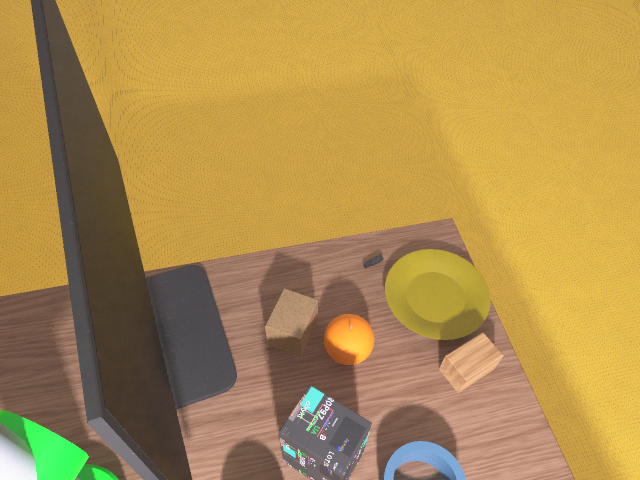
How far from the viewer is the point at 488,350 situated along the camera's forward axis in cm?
75.0

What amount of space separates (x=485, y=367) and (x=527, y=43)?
2149 millimetres

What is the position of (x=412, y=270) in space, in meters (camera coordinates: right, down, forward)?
(0.147, 0.048, 0.872)

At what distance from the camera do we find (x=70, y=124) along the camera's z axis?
1.580ft

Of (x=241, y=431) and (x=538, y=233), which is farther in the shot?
(x=538, y=233)

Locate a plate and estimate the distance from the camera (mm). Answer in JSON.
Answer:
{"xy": [437, 294], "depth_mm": 852}

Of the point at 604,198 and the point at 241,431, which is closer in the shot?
the point at 241,431

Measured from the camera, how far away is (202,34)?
8.091ft

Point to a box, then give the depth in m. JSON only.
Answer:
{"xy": [323, 437], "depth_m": 0.602}

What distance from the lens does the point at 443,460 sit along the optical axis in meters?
0.669

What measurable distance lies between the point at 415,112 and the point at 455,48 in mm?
483

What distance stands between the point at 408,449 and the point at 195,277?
1.332ft

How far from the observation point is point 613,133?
6.980ft

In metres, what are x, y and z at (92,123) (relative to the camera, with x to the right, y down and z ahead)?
(-0.273, -0.140, 0.659)

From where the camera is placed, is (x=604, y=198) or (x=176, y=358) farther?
(x=604, y=198)

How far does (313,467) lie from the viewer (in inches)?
25.04

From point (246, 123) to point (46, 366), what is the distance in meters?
1.492

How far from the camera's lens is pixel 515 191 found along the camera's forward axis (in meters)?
1.941

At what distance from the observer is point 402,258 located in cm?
87.5
